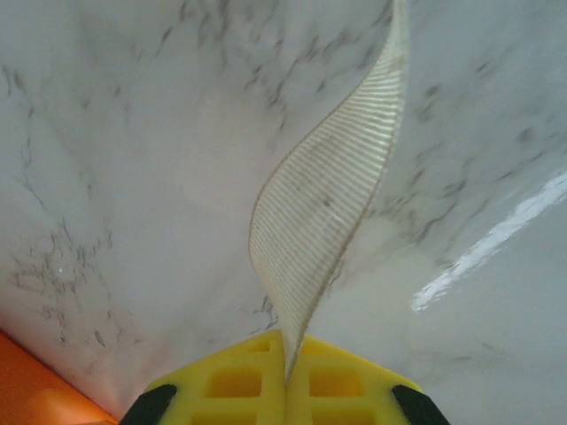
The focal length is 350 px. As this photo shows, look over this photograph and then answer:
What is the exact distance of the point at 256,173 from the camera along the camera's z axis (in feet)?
0.342

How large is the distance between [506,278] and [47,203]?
17.3 centimetres

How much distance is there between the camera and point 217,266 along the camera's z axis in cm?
13.4

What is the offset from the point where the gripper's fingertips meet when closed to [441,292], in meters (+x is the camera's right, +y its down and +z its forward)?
(0.047, -0.013, 0.012)

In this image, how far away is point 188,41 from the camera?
0.292ft

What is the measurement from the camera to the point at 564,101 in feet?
0.228

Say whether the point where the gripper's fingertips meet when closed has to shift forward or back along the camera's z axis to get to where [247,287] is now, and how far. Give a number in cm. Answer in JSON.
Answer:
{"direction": "forward", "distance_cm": 4.1}

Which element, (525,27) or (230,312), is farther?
(230,312)

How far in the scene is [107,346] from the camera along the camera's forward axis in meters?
0.208

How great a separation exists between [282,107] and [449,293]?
0.241 feet

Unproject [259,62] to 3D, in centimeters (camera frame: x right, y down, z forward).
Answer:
(-0.6, -3.8, 8.6)

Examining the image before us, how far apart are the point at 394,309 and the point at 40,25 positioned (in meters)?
0.139

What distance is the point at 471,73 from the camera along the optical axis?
0.237 feet

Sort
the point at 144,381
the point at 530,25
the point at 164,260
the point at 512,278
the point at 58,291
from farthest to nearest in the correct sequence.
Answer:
the point at 144,381, the point at 58,291, the point at 164,260, the point at 512,278, the point at 530,25

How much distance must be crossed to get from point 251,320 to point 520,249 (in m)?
0.100

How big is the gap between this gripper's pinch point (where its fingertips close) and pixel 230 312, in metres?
0.059

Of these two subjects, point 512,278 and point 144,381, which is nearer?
point 512,278

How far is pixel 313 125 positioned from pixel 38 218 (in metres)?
0.139

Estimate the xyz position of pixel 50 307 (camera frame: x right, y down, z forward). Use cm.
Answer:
(-13.8, 5.5, 20.5)

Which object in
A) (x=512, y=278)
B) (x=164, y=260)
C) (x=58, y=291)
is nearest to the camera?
(x=512, y=278)

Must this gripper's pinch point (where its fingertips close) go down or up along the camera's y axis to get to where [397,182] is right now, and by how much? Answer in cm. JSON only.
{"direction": "up", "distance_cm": 4.5}

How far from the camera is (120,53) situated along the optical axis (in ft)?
0.320

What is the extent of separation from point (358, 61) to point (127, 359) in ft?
0.693

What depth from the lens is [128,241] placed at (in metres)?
0.144

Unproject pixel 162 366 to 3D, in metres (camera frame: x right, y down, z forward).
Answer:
(-0.070, 0.087, 0.200)

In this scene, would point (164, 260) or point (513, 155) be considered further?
point (164, 260)

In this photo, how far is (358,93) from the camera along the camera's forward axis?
0.267 ft
